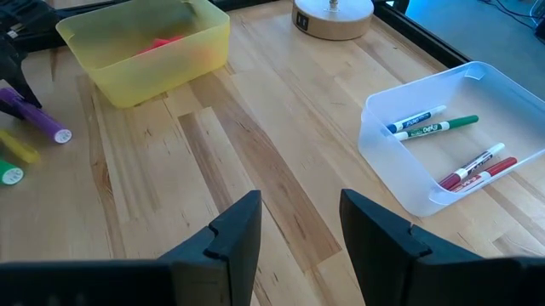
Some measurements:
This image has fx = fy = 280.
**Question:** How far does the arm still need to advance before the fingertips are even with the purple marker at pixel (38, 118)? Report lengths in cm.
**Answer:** 20.6 cm

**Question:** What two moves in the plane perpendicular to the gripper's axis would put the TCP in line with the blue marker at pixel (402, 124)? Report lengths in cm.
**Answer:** 14.1 cm right / 3.0 cm down

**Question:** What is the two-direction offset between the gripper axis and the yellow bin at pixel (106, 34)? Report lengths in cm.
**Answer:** 25.2 cm left / 7.8 cm up

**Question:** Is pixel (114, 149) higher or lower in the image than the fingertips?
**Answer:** higher

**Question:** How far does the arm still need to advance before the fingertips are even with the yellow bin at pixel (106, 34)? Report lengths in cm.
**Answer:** 32.0 cm

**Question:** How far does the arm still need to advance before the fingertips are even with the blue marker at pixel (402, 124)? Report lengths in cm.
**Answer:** 23.1 cm

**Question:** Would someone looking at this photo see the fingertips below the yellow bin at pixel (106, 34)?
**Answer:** yes

